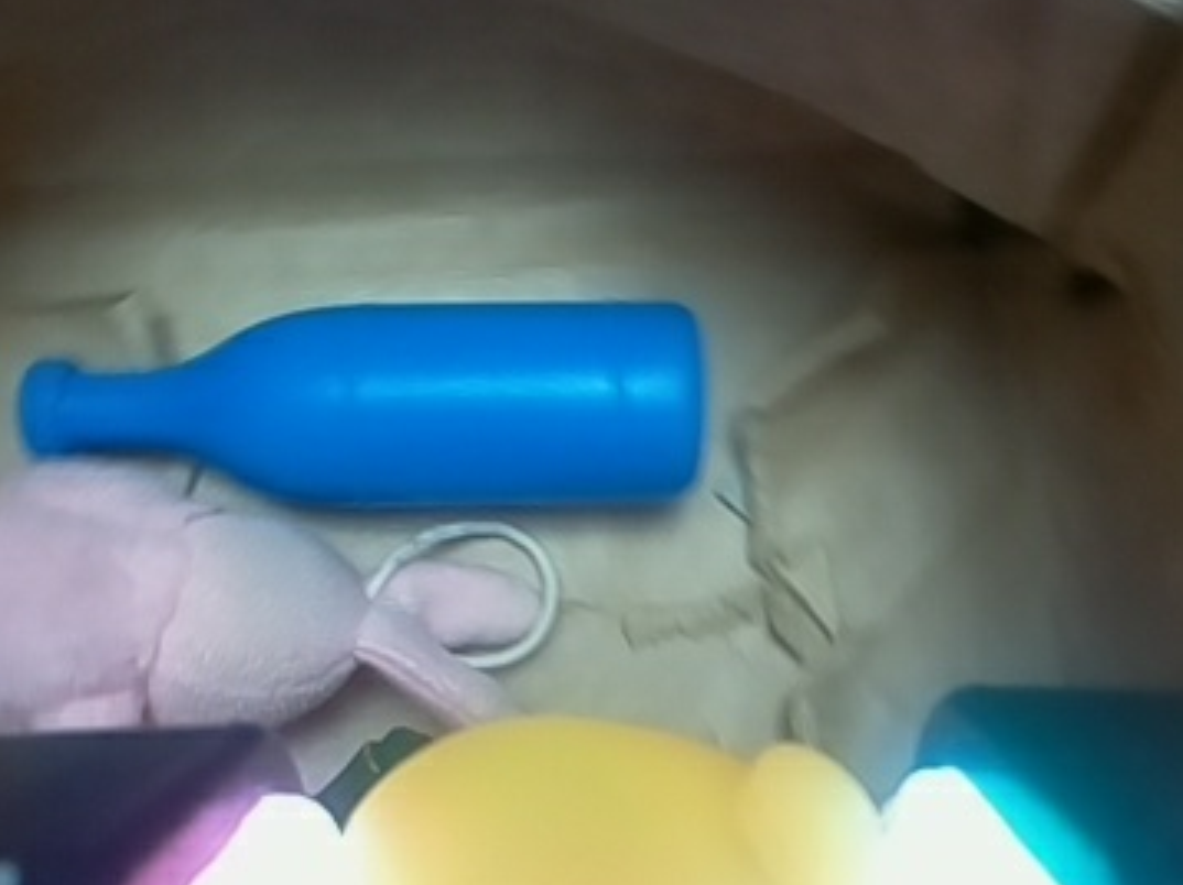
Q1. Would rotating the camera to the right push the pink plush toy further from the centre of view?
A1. Yes.

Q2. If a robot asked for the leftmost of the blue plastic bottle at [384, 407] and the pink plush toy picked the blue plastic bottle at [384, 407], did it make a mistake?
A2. Yes.

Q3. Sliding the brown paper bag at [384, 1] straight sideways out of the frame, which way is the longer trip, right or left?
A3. Right.

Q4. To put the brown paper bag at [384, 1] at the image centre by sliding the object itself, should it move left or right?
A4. Right.

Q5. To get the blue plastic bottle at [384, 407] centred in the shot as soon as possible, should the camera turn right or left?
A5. Left.

